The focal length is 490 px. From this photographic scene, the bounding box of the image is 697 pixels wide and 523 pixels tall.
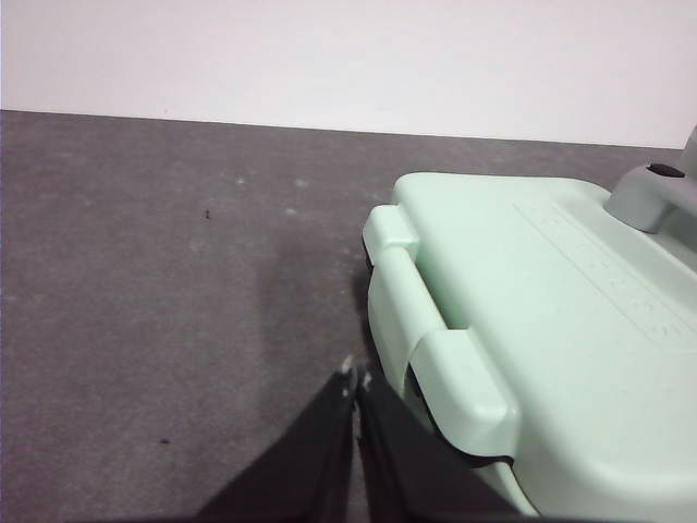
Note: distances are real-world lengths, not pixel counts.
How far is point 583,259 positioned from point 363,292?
15.8cm

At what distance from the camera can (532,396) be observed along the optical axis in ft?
0.59

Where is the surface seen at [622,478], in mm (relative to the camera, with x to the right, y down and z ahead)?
(82, 67, 153)

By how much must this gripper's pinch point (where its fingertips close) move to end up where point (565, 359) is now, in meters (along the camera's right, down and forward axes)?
(0.081, 0.008, 0.072)

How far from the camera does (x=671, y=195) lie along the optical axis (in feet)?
0.91

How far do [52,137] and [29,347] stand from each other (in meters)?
0.36

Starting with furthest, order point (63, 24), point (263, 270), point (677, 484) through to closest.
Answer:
point (63, 24) > point (263, 270) > point (677, 484)

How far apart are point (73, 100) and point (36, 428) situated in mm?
518

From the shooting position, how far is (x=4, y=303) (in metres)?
0.31

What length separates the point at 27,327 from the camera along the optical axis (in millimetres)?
298

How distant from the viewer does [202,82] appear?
644mm

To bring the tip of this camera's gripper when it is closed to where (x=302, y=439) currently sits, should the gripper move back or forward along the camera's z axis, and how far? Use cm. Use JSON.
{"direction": "back", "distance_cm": 3.9}

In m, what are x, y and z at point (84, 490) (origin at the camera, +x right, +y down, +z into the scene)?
(-0.120, 0.101, 0.218)

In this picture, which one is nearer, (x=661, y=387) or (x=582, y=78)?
(x=661, y=387)

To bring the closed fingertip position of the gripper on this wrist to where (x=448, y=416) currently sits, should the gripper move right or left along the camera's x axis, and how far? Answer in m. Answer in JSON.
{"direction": "right", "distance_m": 0.034}

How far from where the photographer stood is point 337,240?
1.425 feet

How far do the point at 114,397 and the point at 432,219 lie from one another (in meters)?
0.20

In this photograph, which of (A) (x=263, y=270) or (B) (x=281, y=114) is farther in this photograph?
(B) (x=281, y=114)

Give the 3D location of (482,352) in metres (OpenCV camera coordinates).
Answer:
(0.052, 0.037, 0.204)

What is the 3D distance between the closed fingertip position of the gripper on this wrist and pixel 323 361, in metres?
0.18

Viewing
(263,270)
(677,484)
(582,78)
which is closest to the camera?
(677,484)

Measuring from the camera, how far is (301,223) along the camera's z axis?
1.484ft

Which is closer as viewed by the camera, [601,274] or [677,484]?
[677,484]

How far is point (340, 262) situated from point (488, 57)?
1.505 ft

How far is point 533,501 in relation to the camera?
17.2 cm

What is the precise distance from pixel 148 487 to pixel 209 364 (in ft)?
0.26

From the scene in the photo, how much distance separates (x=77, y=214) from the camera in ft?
1.37
